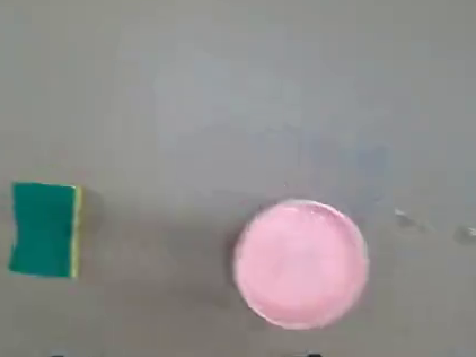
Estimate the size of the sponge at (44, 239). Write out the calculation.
Physical size: about 10.0 cm
Edge pixels: (43, 276), (47, 184)
Apparent size = sqrt((47 - 43)^2 + (276 - 184)^2) = 92 px
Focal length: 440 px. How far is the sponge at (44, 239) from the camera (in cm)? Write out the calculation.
Depth = focal length * physical size / apparent size = 440 * 10.0 / 92 = 47.8 cm
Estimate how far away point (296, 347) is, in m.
0.518
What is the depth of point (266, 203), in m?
0.492
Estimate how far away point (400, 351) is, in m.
0.520
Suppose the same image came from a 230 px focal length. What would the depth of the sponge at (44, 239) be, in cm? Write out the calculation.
Depth = focal length * physical size / apparent size = 230 * 10.0 / 92 = 25.0 cm
